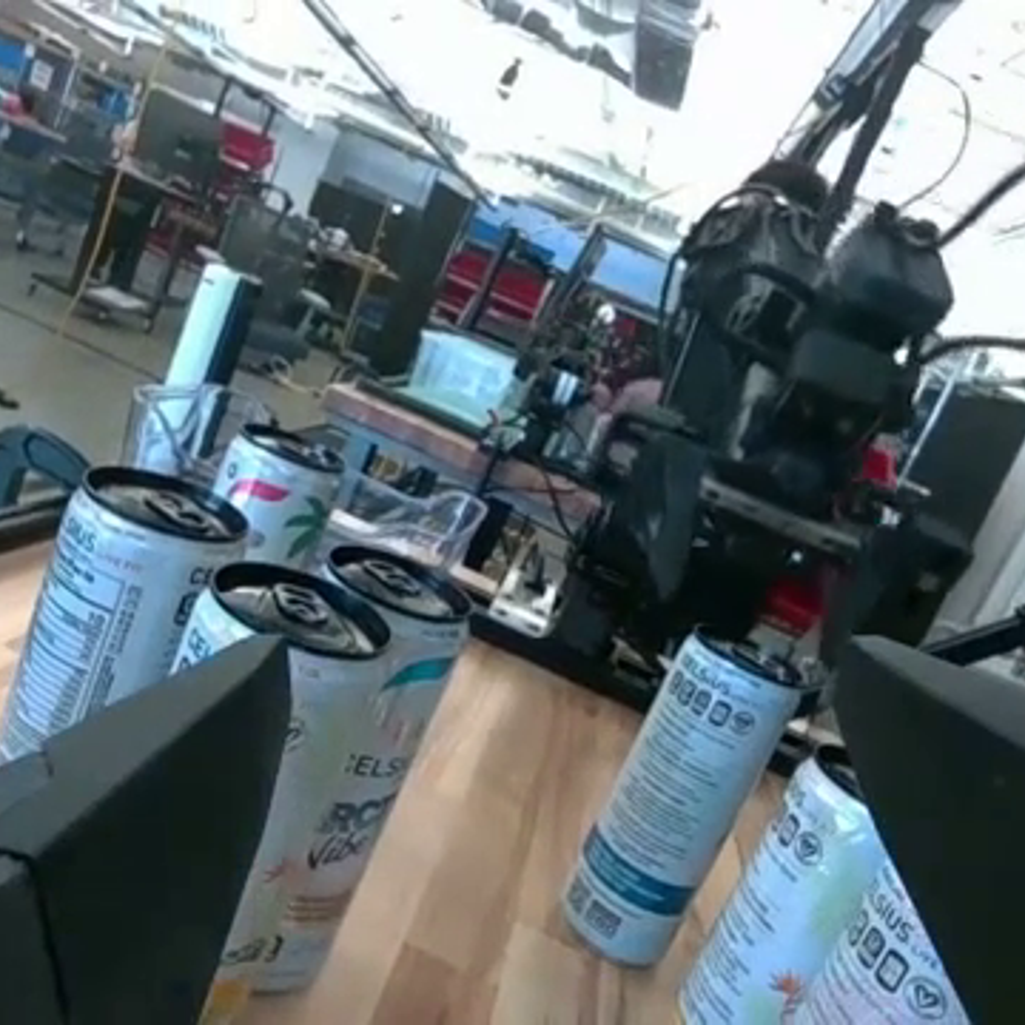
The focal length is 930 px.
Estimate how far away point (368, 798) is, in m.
0.31
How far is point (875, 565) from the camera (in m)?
0.42
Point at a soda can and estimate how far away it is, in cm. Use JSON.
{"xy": [419, 602], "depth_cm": 31.9}
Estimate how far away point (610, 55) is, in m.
4.41
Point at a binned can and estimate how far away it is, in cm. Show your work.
Position in the image: (736, 693)
Edges: (587, 942), (758, 656)
Size in the image = √((758 - 587)² + (942 - 656)²) = 333 px
True size ≈ 15.6 cm
Depth = focal length · true size / size in the image = 930 · 15.6 / 333 = 43.6 cm
